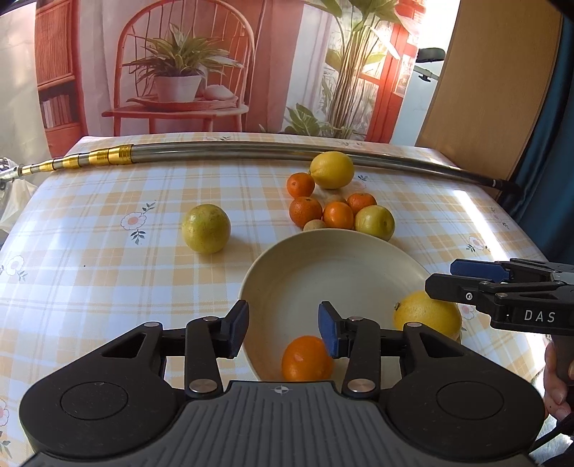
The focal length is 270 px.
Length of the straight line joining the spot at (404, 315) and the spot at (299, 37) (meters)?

That's roughly 0.74 m.

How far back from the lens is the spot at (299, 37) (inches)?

Around 23 in.

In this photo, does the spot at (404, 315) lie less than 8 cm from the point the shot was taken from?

No.

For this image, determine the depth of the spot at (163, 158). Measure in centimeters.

Somewhere near 36 cm.

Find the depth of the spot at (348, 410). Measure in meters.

The depth is 0.05 m.

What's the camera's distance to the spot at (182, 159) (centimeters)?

It's about 37 cm away.

